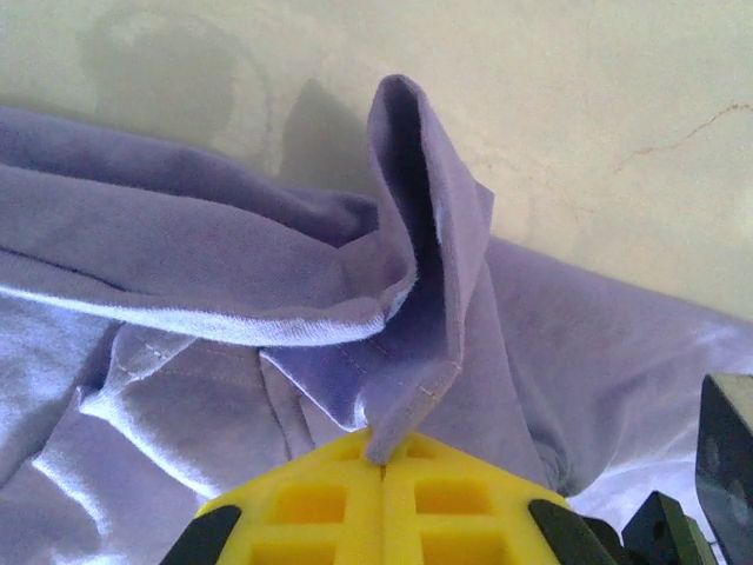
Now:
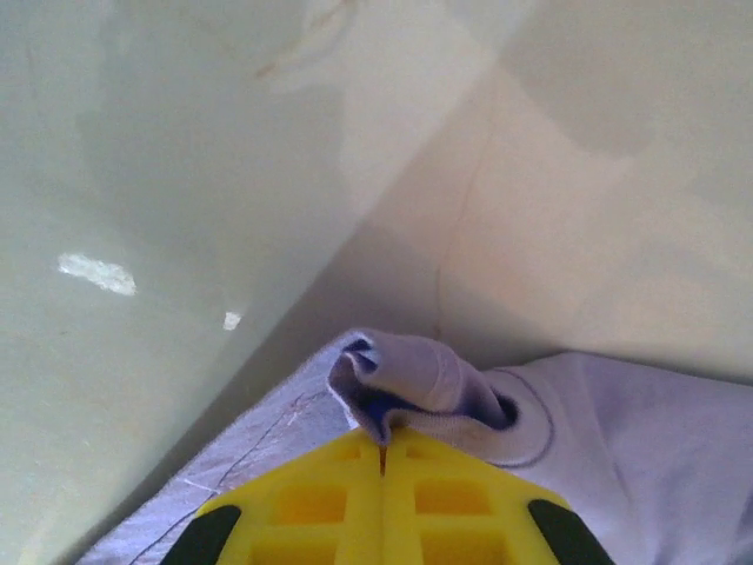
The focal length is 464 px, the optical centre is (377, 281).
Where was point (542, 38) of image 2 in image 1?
out of view
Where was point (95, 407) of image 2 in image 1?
out of view
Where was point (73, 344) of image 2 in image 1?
out of view
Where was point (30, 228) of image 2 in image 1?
out of view
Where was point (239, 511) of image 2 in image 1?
on the gripper
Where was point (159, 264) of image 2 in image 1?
out of view
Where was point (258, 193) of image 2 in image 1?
out of view
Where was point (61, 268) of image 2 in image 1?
out of view
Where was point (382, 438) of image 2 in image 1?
on the gripper
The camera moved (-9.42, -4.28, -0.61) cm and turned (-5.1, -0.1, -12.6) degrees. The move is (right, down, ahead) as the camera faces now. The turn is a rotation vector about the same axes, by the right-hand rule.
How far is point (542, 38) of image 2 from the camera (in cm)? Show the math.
Same point in image 1: out of view, so can't triangulate
Depth: about 9.3 cm
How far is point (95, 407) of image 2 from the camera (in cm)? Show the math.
Same point in image 1: out of view, so can't triangulate
Depth: about 10.8 cm
